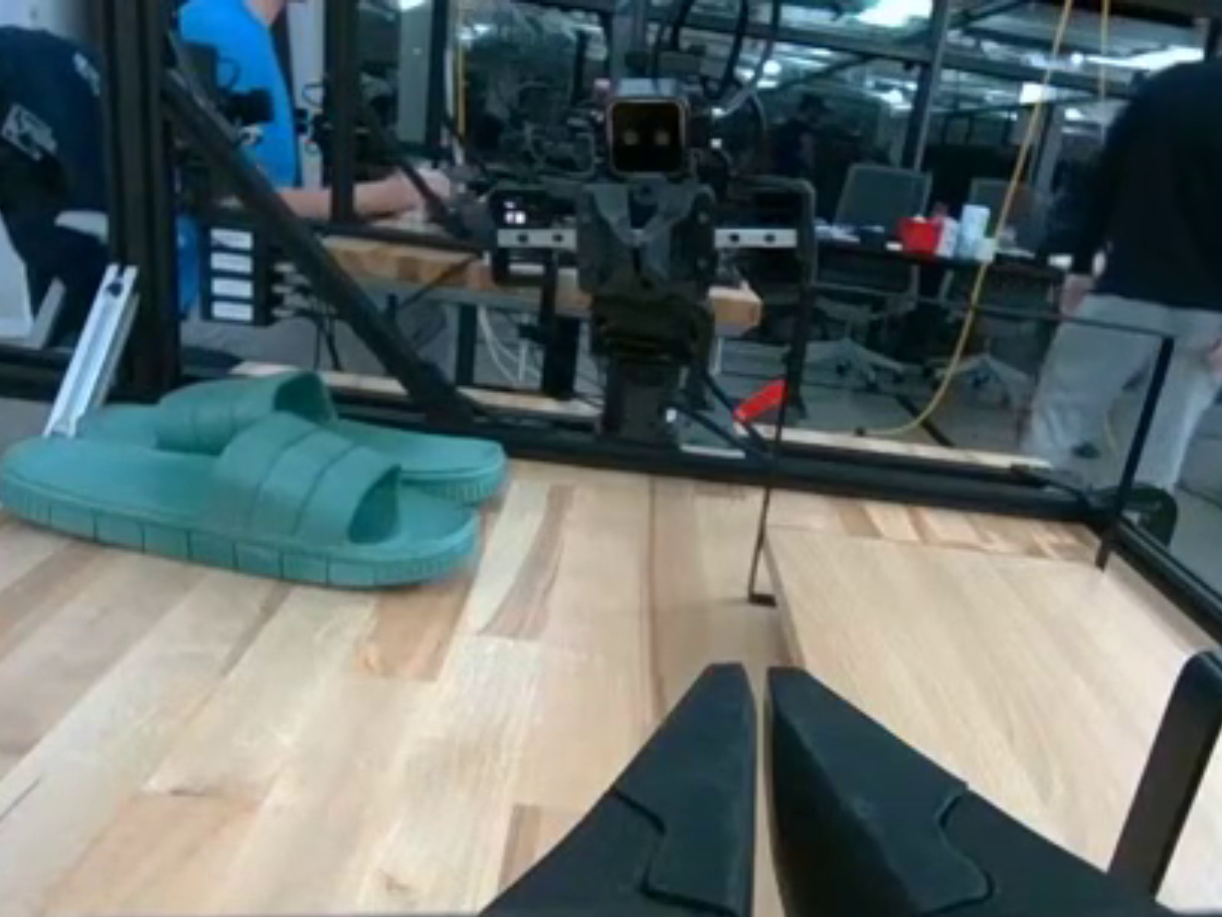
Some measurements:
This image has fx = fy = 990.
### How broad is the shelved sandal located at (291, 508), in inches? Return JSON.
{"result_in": 3.0}

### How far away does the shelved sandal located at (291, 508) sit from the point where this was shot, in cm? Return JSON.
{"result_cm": 49.5}

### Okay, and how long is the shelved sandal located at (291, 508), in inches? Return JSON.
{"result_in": 10.1}

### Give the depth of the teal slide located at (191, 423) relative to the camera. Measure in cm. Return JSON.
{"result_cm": 59.6}

